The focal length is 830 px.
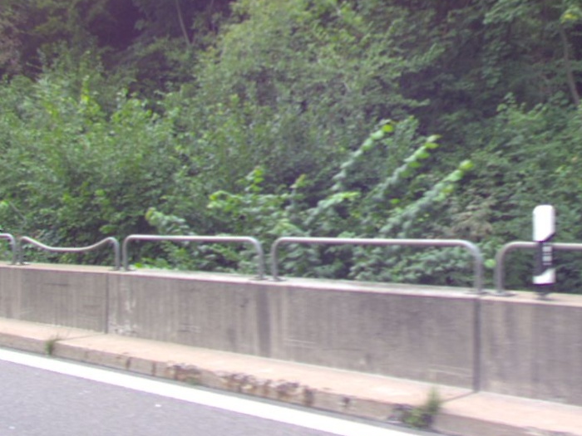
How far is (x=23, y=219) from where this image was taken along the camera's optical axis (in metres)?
18.8

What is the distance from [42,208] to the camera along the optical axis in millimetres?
18215

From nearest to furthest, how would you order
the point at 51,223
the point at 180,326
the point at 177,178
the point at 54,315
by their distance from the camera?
the point at 180,326 < the point at 54,315 < the point at 177,178 < the point at 51,223

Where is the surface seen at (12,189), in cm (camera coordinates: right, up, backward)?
(-617, 62, -1884)

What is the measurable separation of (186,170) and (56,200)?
2.75m

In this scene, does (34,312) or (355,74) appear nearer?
(34,312)

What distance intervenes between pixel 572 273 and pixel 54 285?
32.1ft

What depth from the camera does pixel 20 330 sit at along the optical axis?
397 inches

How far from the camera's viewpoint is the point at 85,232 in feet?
57.1

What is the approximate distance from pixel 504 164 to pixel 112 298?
9.16m

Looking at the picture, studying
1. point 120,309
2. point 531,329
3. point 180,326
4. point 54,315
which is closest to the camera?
point 531,329

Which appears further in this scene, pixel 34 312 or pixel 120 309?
pixel 34 312

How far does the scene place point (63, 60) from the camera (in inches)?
970

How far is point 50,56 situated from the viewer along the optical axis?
26.6m

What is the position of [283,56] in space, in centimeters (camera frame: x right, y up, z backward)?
(-11, 255, -1341)

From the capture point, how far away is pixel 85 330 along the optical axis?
992 centimetres

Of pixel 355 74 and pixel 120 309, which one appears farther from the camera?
pixel 355 74

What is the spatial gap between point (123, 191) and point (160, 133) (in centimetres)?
124

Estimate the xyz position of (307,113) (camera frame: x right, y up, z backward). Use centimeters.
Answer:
(30, 180, -1464)

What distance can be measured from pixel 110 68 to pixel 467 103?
12385mm

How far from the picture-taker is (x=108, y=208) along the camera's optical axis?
15.1m

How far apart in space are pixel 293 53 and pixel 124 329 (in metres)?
7.03

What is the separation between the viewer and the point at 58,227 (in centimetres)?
1709
